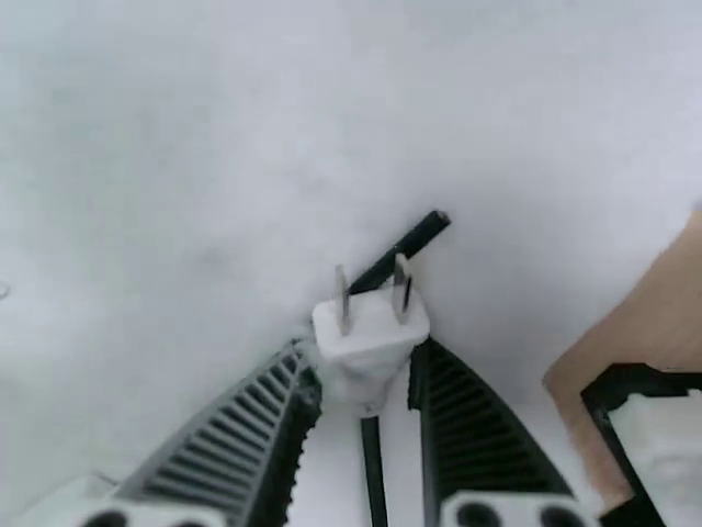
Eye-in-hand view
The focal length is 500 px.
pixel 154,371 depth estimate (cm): 13.7
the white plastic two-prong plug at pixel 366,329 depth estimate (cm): 10.8
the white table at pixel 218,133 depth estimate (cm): 9.4
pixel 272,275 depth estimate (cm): 11.5
